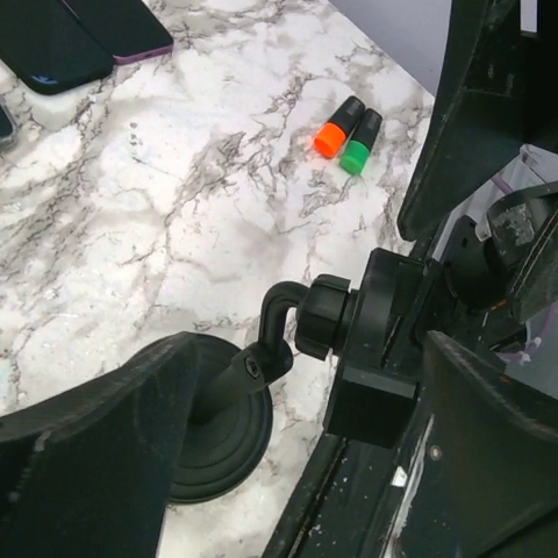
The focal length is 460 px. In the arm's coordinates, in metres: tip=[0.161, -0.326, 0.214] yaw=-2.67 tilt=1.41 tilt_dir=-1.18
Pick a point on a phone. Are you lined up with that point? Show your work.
Phone: at (37, 37)
Spot straight below the gripper: (311, 342)
Offset right in the image: about -0.166 m
Offset up in the image: about 0.291 m
Image right, in the arm's axes = (cos(yaw), sin(yaw)) = (cos(-2.67), sin(-2.67)) = (-0.891, -0.454)
Image up, in the arm's axes = (-sin(yaw), cos(yaw)) = (0.454, -0.891)
Move = offset right * image right + offset up * image up = -0.166 * (-0.891, -0.454) + 0.291 * (0.454, -0.891) = (0.280, -0.184) m
Goal = tip + move = (0.161, -0.326) + (0.280, -0.184) = (0.441, -0.510) m
Distance to move = sqrt(0.280^2 + (-0.184)^2) = 0.335 m
Lined up (within 0.02 m)? 0.335 >= 0.02, so no
